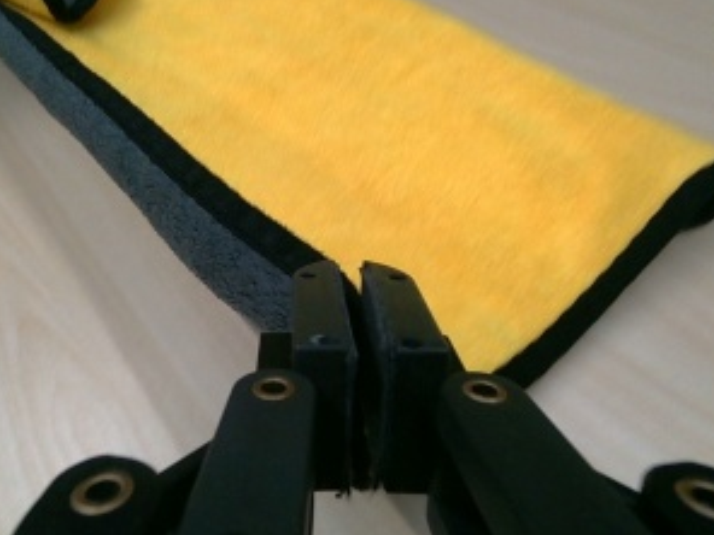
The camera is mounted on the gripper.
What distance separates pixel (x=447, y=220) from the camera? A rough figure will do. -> Looks like 219 mm.
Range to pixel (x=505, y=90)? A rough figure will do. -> Maybe 269 mm.
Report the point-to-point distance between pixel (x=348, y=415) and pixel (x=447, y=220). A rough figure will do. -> The distance is about 152 mm.
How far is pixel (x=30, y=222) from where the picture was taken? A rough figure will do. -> Close to 226 mm.
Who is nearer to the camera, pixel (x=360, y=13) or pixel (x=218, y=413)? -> Pixel (x=218, y=413).
